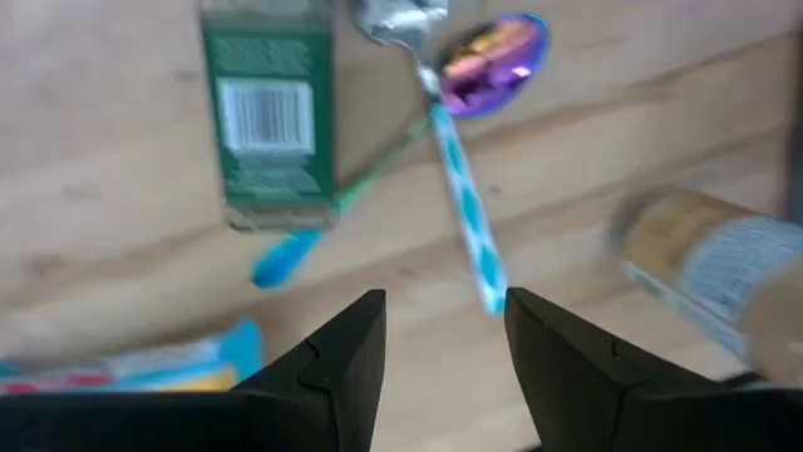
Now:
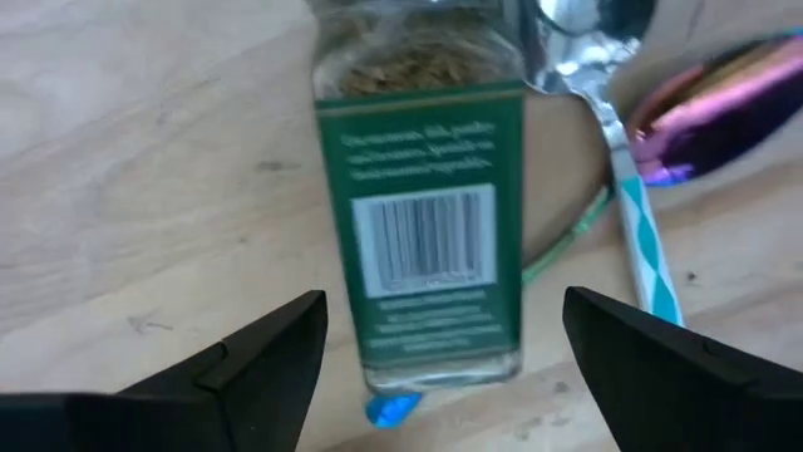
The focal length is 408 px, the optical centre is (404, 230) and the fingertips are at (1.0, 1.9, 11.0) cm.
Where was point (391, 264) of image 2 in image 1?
[246, 129]
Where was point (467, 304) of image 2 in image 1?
[294, 166]
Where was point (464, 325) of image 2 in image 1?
[294, 181]
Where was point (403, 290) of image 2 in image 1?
[253, 149]
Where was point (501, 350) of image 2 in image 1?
[322, 203]
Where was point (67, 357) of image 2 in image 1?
out of view
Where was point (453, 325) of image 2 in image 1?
[286, 180]
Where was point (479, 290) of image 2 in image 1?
[303, 157]
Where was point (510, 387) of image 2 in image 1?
[366, 269]
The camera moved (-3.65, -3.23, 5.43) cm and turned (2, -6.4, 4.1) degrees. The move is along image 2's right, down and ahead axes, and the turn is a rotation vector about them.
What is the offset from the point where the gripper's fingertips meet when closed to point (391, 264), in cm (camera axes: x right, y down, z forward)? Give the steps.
Same point in image 1: (246, 129)
Lens distortion: small
Without the rotation = (246, 129) rotated by (-2, 6.4, -4.1) degrees = (291, 157)
Parallax in y = 157 − 264 = -107 px
Pixels from centre = 157 − 230 = -73 px
Depth = (focal length × move down − pixels from centre × move ahead) / parallax = (408 × (-3.23) − (-73) × 5.43) / (-107) = (-1317.84 − (-396.39)) / (-107) = -921.45 / (-107) = 8.6 cm
Right of the camera = (x − centre x) × depth / focal length = (391 − 404) × 8.6 / 408 = -0.3 cm
Down from the camera = (y − centre y) × depth / focal length = (264 − 230) × 8.6 / 408 = 0.7 cm
Offset = (right, down, depth) − fingertips = (-0.3, 0.7, 8.6) − (1.0, 1.9, 11.0) = (-1.3, -1.2, -2.4) cm
Would the fingertips close on that exact spot? no
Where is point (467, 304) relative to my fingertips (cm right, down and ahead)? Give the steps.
Same point in image 1: (294, 166)
Lens distortion: small
Without the rotation = (294, 166) rotated by (-2, 6.4, -4.1) degrees = (338, 188)
Parallax in x = 338 − 467 = -129 px
Pixels from centre = 338 − 404 = -66 px
Depth = (focal length × move right − pixels from centre × move ahead) / parallax = (408 × (-3.65) − (-66) × 5.43) / (-129) = (-1489.2 − (-358.38)) / (-129) = -1130.82 / (-129) = 8.8 cm
Right of the camera = (x − centre x) × depth / focal length = (467 − 404) × 8.8 / 408 = 1.4 cm
Down from the camera = (y − centre y) × depth / focal length = (304 − 230) × 8.8 / 408 = 1.6 cm
Offset = (right, down, depth) − fingertips = (1.4, 1.6, 8.8) − (1.0, 1.9, 11.0) = (0.4, -0.3, -2.2) cm
Would the fingertips close on that exact spot? maybe
